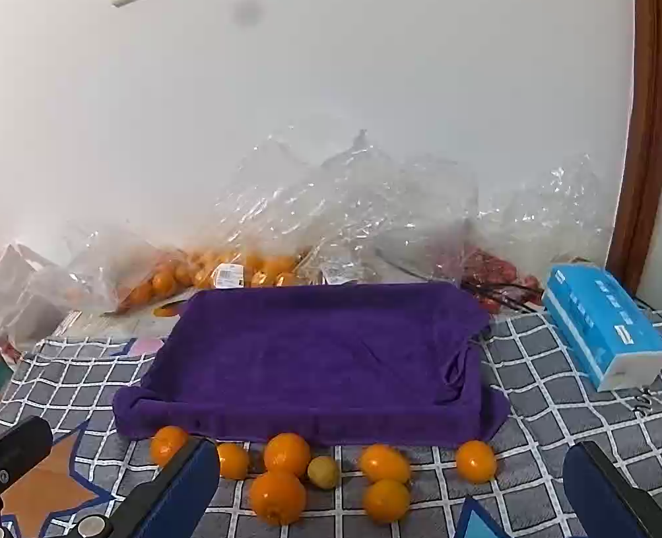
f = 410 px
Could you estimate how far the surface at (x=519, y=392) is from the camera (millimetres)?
355 millimetres

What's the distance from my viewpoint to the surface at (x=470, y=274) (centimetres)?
51.1 centimetres

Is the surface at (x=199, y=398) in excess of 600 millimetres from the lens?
No

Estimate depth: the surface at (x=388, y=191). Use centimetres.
48.1 centimetres

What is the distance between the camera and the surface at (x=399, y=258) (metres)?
0.504 metres

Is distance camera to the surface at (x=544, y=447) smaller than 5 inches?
No

